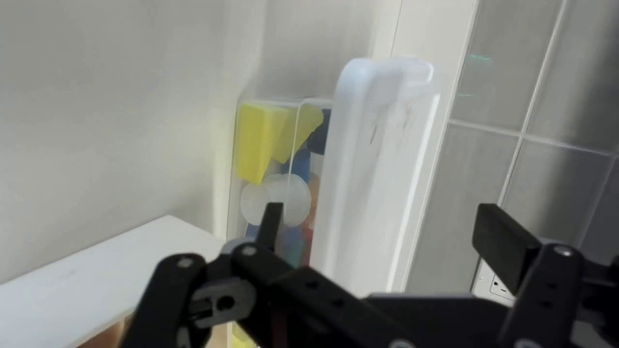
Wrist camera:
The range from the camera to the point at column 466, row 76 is 50.3 cm.
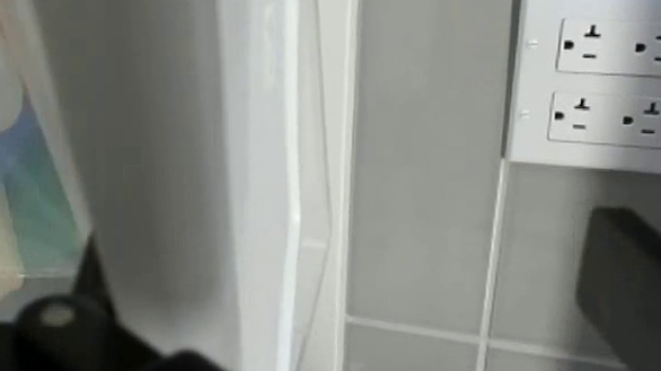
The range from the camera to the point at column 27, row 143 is 28.1 cm.
